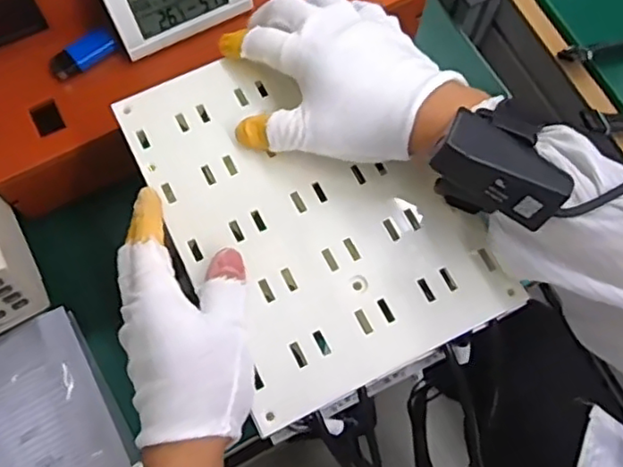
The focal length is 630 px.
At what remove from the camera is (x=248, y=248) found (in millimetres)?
384

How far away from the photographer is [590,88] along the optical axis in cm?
58.1

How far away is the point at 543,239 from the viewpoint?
0.349 m

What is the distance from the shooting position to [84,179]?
58.0cm

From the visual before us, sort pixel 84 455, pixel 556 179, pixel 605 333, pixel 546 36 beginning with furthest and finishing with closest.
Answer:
pixel 546 36 → pixel 84 455 → pixel 605 333 → pixel 556 179

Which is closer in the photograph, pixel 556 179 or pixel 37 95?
pixel 556 179

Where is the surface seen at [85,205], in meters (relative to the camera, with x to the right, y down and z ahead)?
(-0.208, -0.025, 0.578)

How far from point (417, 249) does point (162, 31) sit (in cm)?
27.9

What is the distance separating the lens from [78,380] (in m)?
0.520

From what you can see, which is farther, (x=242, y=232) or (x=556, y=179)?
(x=242, y=232)

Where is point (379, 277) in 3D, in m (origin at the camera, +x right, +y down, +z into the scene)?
(0.040, 0.026, 0.380)

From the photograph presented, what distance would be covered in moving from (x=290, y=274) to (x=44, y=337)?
267mm

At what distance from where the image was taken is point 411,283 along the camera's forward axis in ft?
1.243

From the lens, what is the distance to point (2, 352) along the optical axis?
0.525m

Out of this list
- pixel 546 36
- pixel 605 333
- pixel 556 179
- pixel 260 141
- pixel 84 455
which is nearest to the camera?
pixel 556 179

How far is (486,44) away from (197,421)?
0.511 meters

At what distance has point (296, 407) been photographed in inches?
14.02

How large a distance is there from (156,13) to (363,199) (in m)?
0.237

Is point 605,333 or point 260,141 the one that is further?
point 260,141

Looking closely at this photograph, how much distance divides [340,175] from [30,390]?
32.0cm

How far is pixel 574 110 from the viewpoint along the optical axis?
0.614 meters

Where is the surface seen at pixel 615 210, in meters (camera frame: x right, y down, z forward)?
(0.157, -0.012, 0.329)

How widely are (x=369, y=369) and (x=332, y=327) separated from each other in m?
0.032
